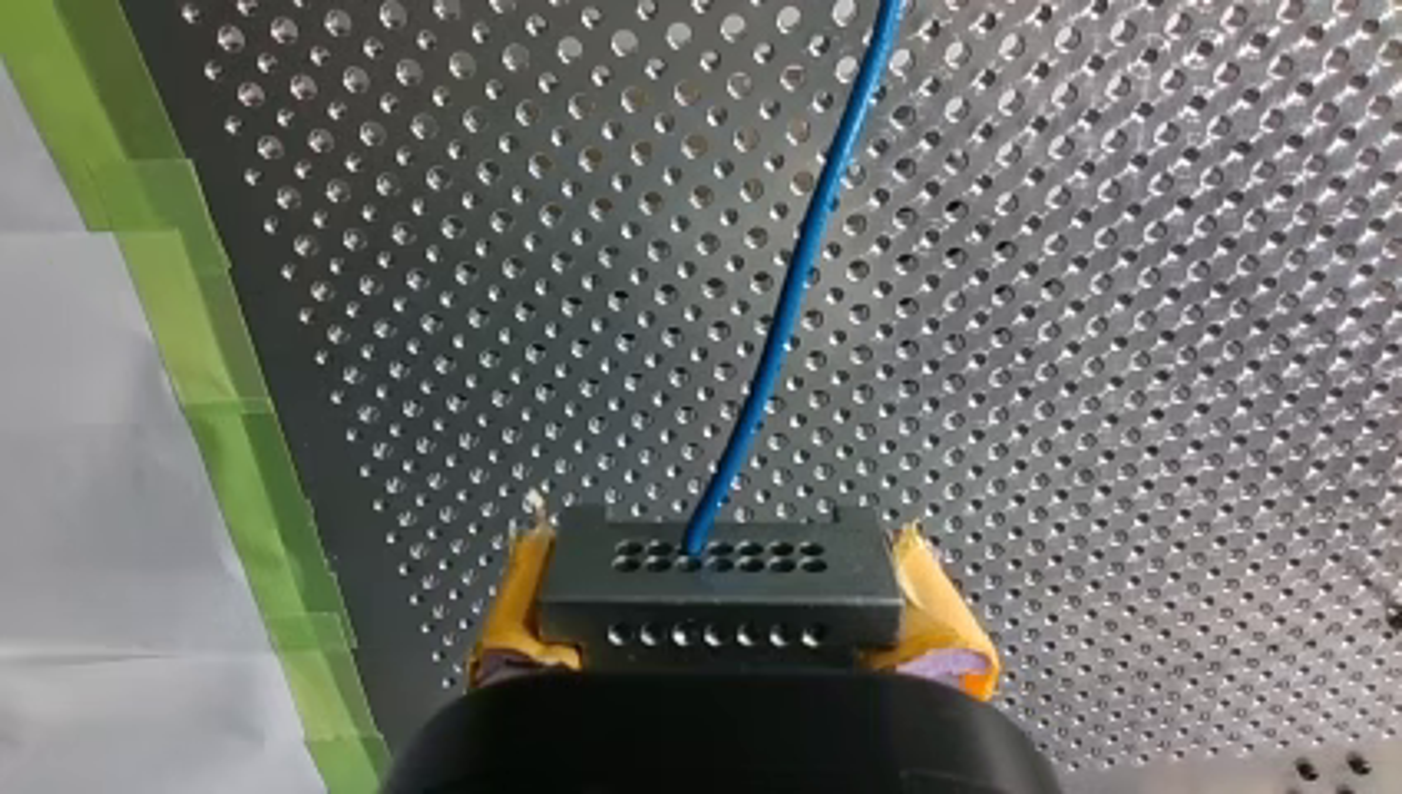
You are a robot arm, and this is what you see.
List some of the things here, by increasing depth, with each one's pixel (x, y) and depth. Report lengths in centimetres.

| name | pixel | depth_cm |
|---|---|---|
| green tape | [81, 77] | 36.5 |
| white sheet | [137, 656] | 53.5 |

